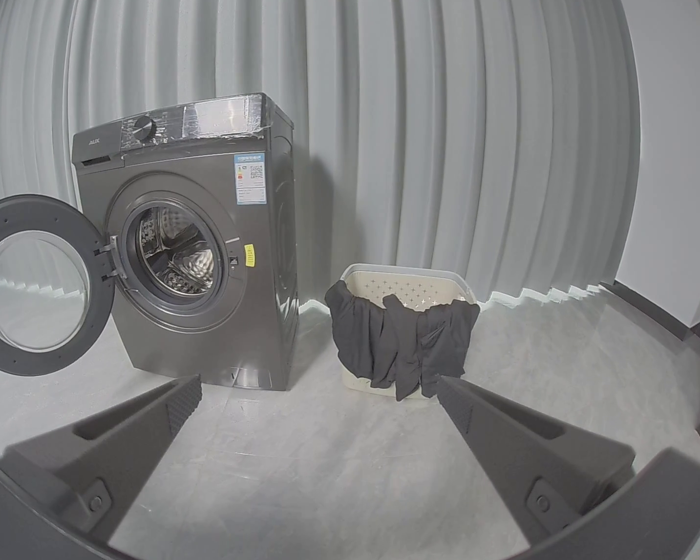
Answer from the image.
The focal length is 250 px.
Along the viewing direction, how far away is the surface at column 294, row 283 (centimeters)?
93.6 centimetres.
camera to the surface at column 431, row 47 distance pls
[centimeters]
77.6 centimetres.
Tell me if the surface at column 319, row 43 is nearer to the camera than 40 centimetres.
No.
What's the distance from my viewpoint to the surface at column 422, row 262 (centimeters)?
118.8 centimetres.
